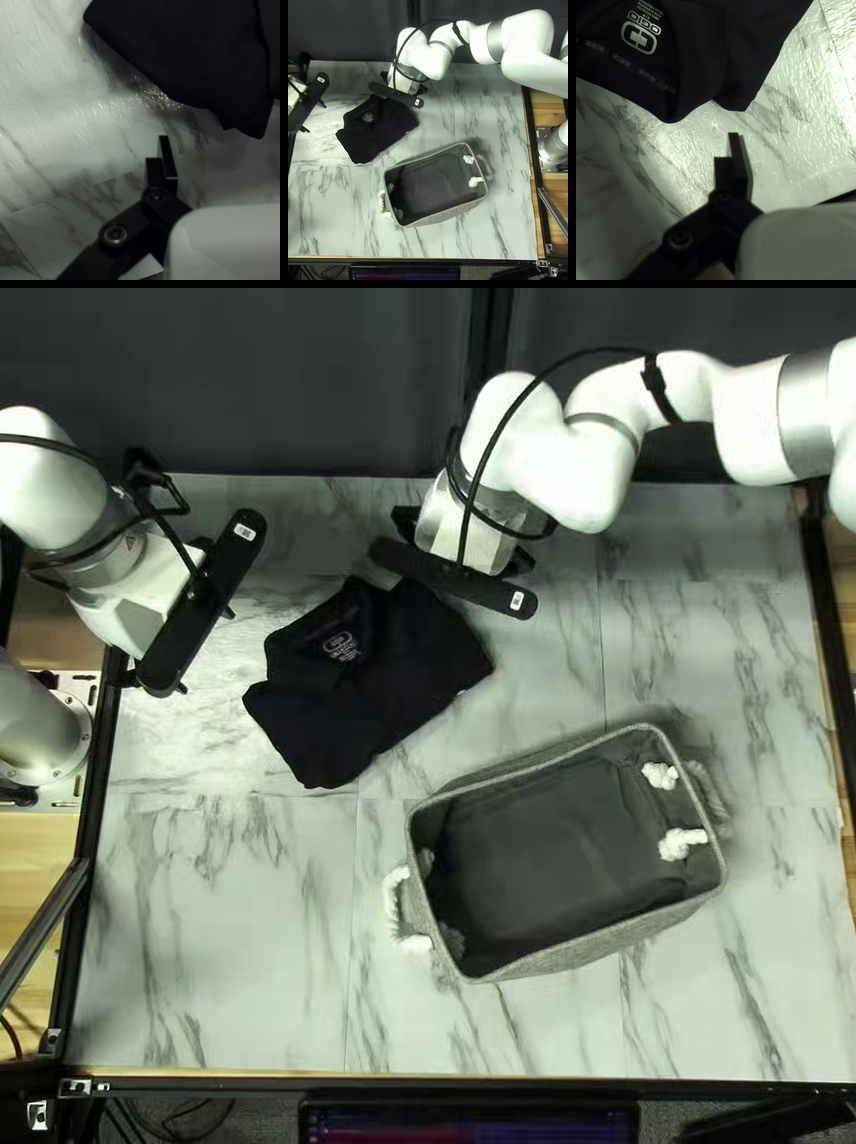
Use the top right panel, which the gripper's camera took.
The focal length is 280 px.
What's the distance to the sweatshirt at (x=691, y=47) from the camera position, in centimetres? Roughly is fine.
28

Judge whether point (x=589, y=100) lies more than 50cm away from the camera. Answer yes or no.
no

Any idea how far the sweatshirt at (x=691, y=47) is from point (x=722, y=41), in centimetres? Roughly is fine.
3

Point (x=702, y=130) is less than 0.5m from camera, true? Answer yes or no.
yes

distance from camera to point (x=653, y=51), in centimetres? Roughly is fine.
29

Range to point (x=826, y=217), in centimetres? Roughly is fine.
7

